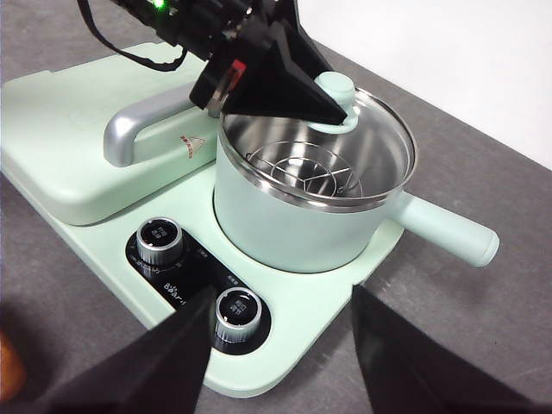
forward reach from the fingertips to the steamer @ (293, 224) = 0.150 metres
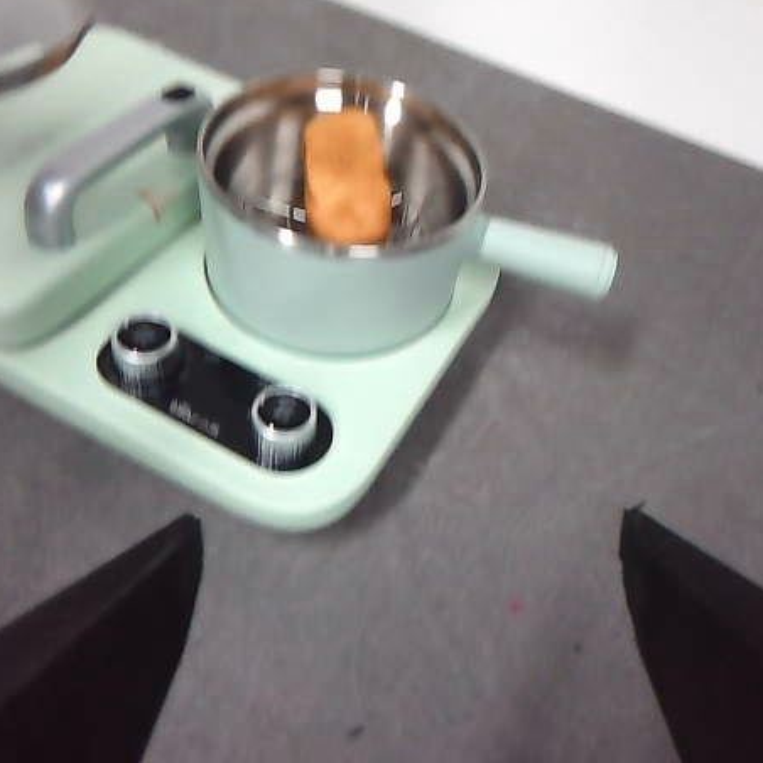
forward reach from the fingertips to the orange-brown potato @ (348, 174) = 0.313 metres
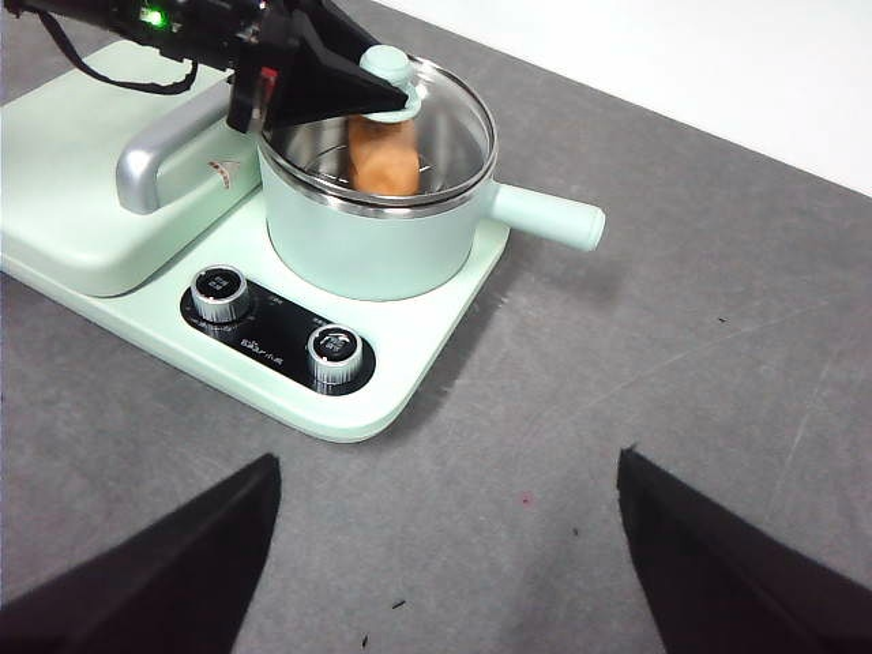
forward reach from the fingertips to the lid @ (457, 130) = 0.346 metres
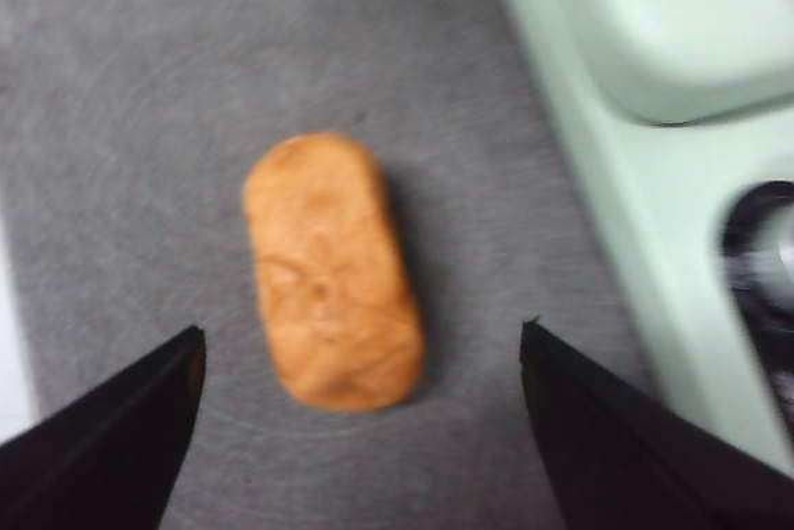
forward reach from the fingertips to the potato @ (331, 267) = 0.067 metres
